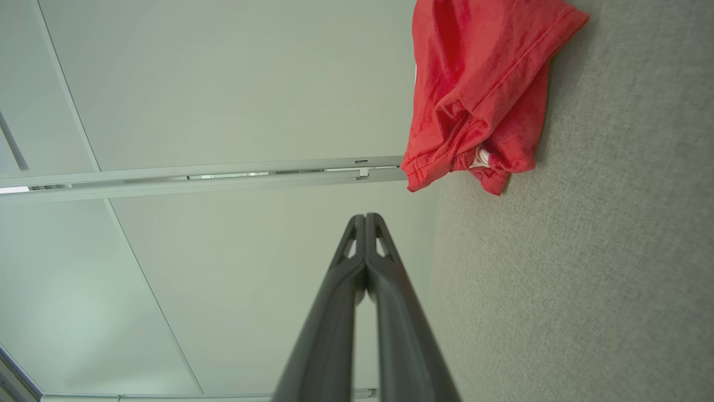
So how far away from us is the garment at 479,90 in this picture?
16.6 cm.

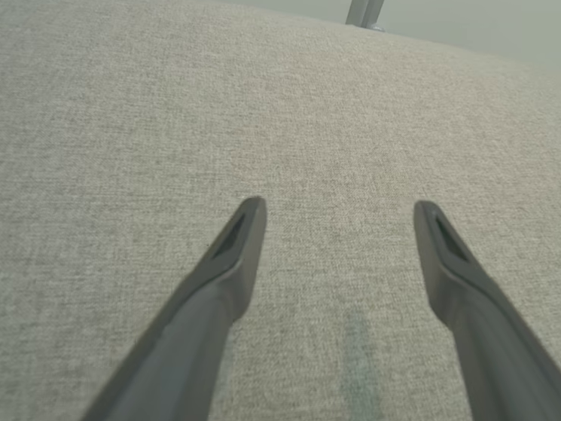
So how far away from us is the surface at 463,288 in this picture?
7.0 cm.

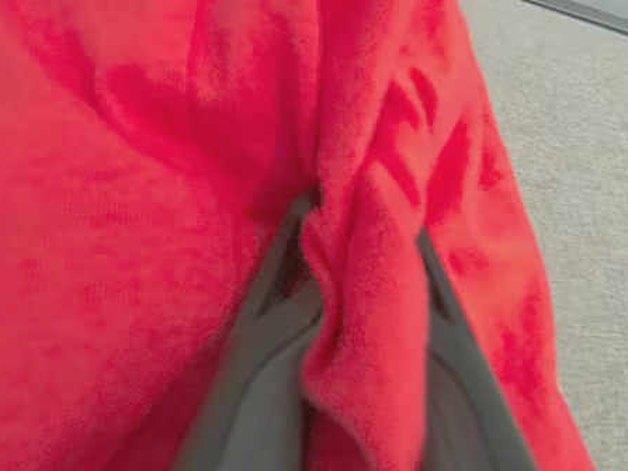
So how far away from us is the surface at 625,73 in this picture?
30.6 cm.

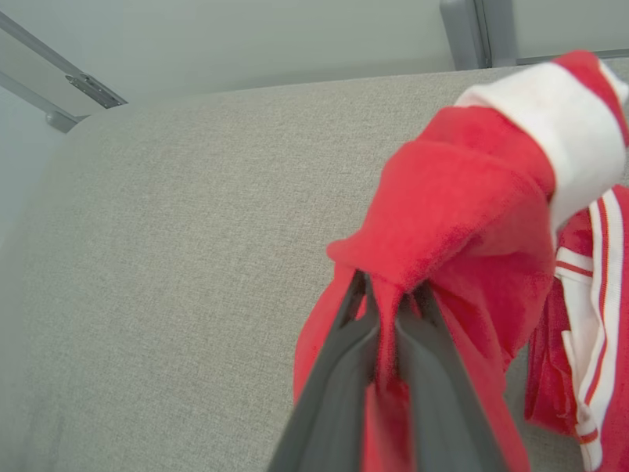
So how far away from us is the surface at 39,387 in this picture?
42.9 cm.

